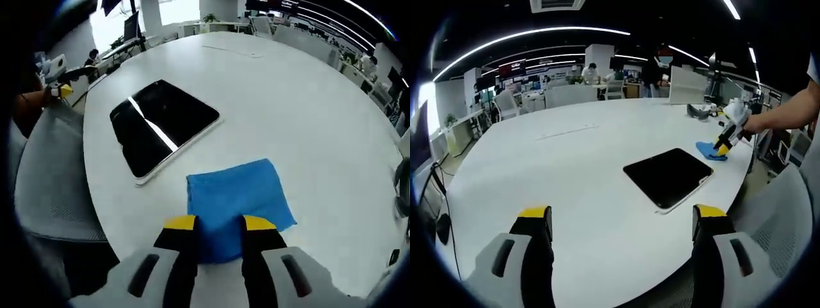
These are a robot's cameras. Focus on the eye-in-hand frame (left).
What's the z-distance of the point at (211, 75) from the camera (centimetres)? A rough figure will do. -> 29 centimeters
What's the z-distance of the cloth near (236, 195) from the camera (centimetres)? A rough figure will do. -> 13 centimeters
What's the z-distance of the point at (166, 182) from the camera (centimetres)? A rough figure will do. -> 16 centimeters
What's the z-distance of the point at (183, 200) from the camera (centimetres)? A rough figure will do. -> 15 centimeters
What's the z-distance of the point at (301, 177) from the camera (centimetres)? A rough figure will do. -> 15 centimeters
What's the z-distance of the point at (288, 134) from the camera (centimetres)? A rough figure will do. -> 19 centimeters
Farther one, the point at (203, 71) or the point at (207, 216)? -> the point at (203, 71)
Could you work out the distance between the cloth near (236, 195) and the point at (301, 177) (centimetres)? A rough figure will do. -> 10 centimeters
